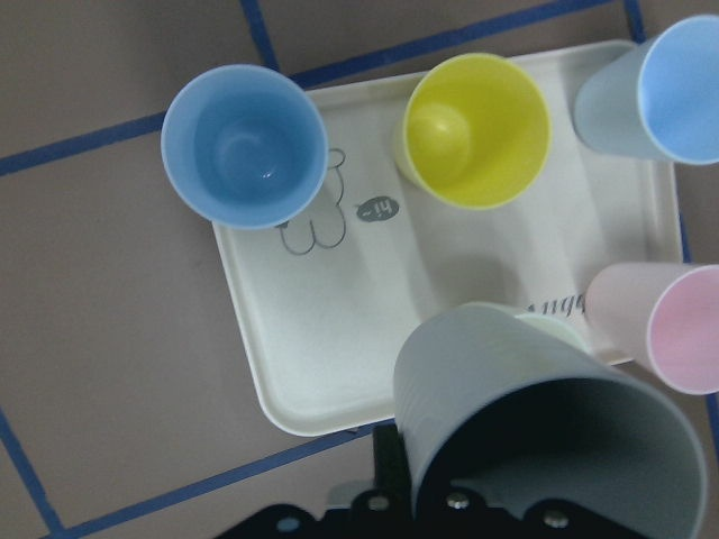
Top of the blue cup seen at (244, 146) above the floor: 83 mm.
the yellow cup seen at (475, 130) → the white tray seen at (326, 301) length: 143 mm.
